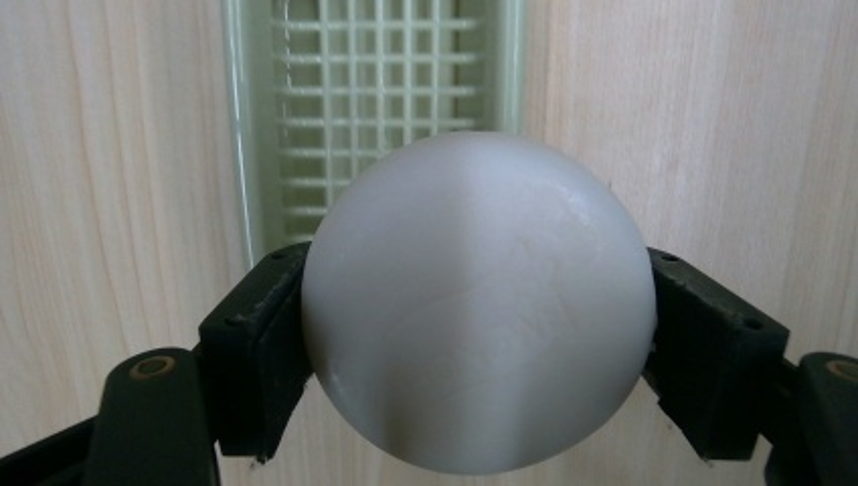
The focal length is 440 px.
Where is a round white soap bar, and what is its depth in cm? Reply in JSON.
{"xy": [480, 294], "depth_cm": 7.0}
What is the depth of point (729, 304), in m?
0.070
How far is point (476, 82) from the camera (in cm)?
14.4
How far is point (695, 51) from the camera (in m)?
0.144
